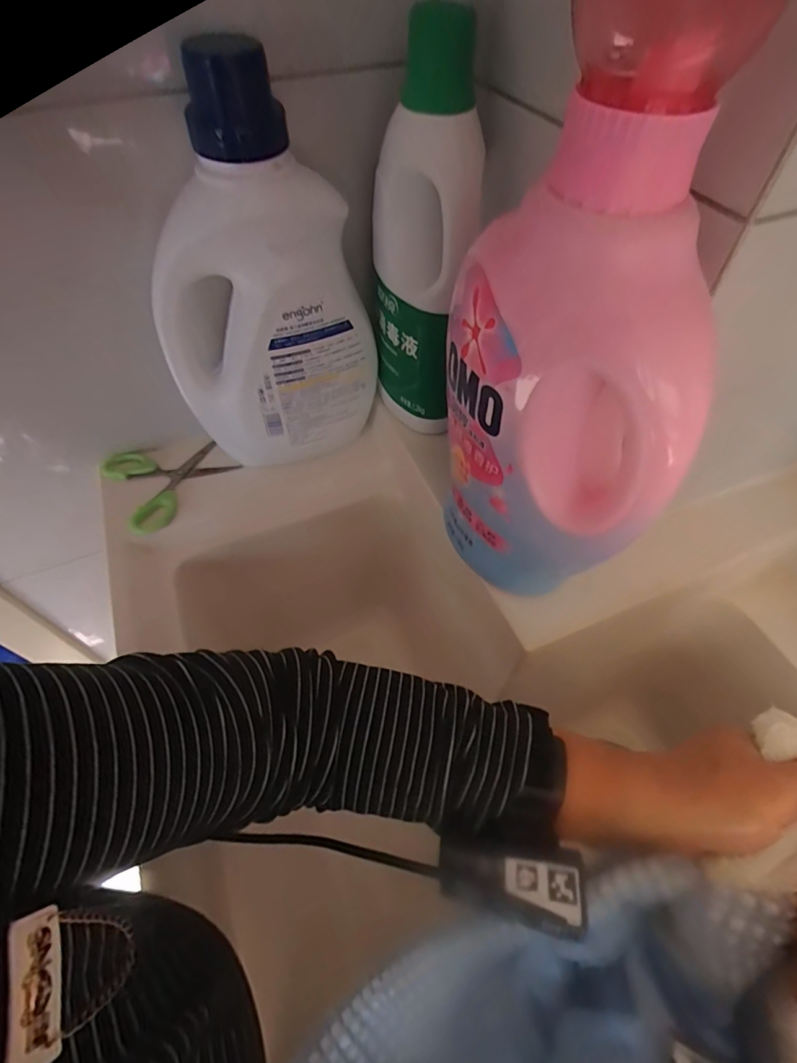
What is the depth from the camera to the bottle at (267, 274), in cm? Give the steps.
Edges: (203, 34), (291, 461)
Physical span across the line of sight ≈ 36.2 cm
Apparent span = √((291 - 203)² + (461 - 34)²) = 436 px
Focal length ≈ 490 px
Depth = focal length · physical span / apparent span = 490 · 36.2 / 436 = 40.7 cm
